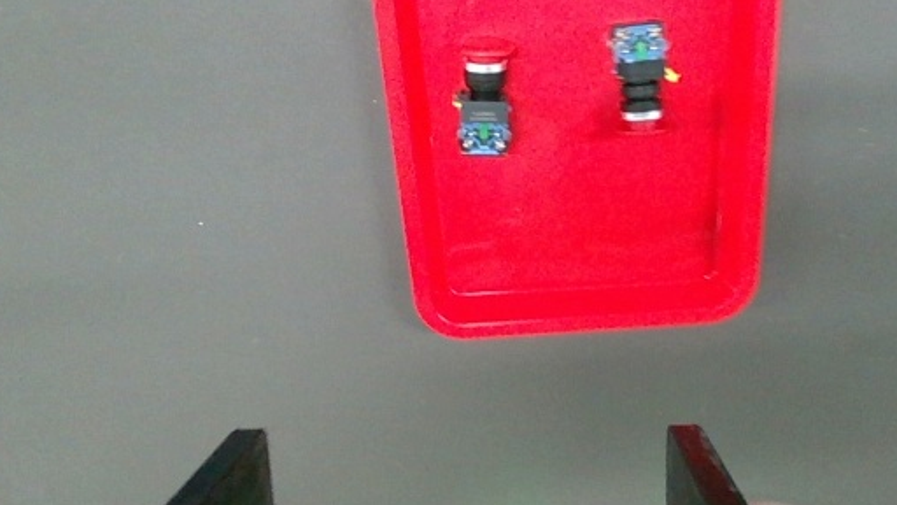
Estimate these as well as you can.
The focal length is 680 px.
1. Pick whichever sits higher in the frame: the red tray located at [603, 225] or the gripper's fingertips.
the red tray located at [603, 225]
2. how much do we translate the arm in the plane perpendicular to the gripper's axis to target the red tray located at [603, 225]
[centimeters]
right: 8.0 cm and up: 2.2 cm
